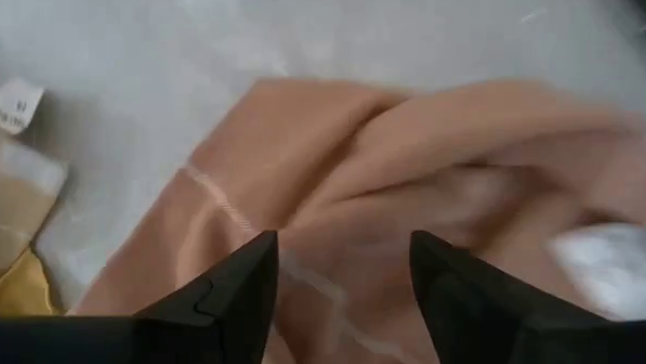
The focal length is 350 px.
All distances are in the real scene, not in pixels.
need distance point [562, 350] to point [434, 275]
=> About 0.037 m
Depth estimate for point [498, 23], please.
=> About 0.229 m
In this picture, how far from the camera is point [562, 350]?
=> About 0.050 m
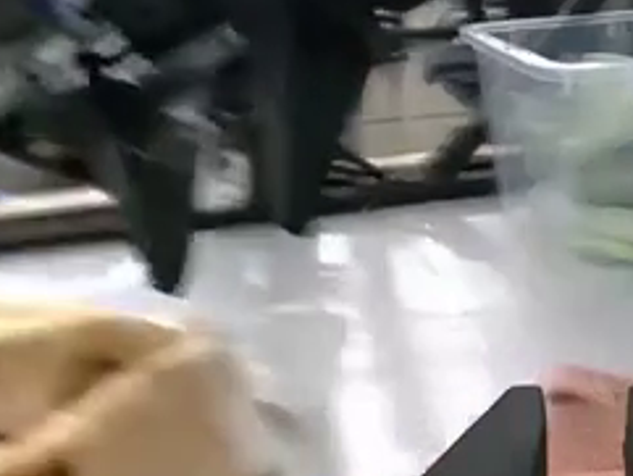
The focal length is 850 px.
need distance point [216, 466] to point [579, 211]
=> About 0.277 m
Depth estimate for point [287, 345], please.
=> About 0.546 m
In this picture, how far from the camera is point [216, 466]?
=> About 0.404 m
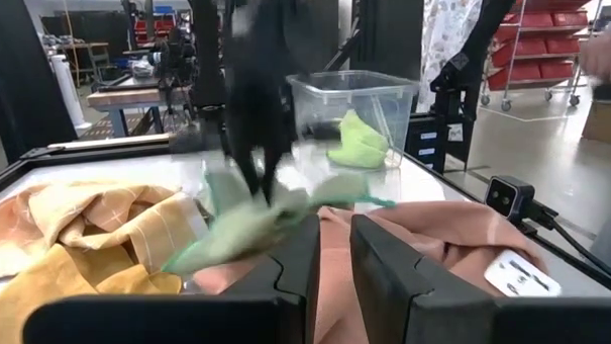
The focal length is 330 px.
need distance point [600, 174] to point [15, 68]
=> About 5.156 m
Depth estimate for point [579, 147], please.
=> About 3.448 m
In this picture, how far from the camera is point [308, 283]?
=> About 0.064 m
